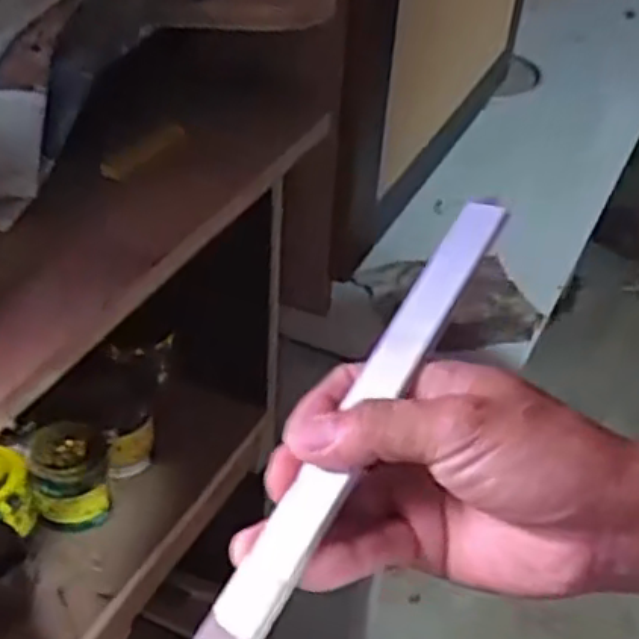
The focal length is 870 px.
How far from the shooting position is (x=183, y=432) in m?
0.894

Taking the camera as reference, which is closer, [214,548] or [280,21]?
[280,21]

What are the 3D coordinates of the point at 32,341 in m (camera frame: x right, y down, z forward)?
(-0.170, 0.013, 0.508)

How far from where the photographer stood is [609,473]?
311mm

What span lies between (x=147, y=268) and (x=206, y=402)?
1.172 feet

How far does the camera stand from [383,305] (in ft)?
3.237

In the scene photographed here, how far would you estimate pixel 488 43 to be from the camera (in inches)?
40.87

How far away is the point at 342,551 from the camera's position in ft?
1.062

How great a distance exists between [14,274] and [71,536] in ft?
1.114

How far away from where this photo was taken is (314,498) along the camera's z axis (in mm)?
329

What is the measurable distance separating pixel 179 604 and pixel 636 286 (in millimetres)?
1791

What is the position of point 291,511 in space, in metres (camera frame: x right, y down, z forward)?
(-0.011, 0.073, 0.328)

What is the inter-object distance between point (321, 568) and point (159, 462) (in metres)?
0.592

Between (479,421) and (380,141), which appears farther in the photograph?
(380,141)

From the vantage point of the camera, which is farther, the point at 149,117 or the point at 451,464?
the point at 149,117

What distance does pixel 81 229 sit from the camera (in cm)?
57.5

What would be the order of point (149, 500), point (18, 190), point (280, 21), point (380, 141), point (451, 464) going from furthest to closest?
point (380, 141)
point (149, 500)
point (280, 21)
point (18, 190)
point (451, 464)

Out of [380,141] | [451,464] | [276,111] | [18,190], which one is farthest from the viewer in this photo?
[380,141]

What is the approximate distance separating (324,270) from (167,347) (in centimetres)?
17.4

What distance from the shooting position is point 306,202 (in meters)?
0.806

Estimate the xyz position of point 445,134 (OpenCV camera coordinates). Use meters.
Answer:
(0.150, -0.220, 1.118)

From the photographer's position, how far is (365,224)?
1.170 m

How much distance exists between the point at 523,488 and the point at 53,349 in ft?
0.994
